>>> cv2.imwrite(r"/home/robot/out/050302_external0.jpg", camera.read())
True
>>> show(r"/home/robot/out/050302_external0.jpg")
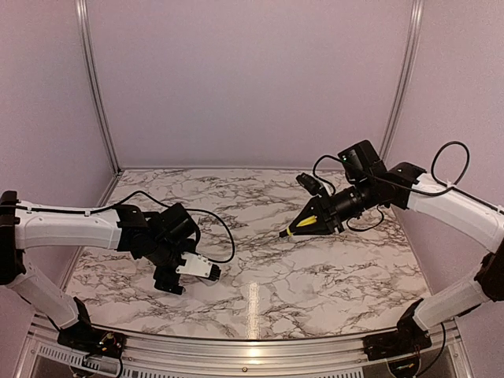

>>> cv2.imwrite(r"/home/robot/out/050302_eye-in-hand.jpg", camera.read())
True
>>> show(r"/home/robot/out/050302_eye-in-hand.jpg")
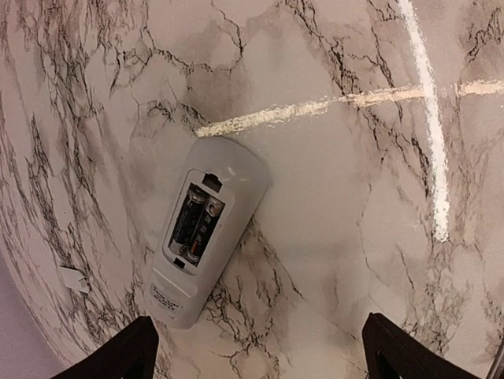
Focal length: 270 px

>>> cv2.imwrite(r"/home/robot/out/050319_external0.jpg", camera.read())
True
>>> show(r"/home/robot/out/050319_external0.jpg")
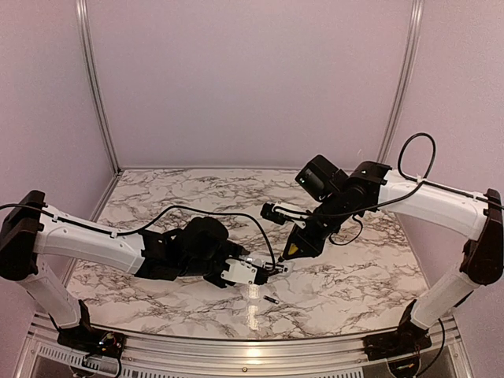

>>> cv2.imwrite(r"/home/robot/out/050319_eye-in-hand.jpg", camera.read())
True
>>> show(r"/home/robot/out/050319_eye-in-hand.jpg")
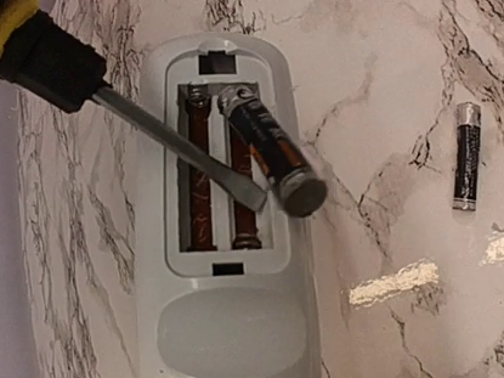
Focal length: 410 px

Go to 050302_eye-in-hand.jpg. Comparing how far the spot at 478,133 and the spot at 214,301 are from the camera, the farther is the spot at 214,301.
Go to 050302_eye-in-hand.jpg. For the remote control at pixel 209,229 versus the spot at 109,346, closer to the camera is the spot at 109,346.
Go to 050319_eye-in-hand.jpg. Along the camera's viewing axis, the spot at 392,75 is 17.8 cm out.
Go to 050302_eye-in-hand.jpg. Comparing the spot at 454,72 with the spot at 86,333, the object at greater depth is the spot at 86,333.
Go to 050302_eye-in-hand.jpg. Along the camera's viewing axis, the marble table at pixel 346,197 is 13.0 cm out.
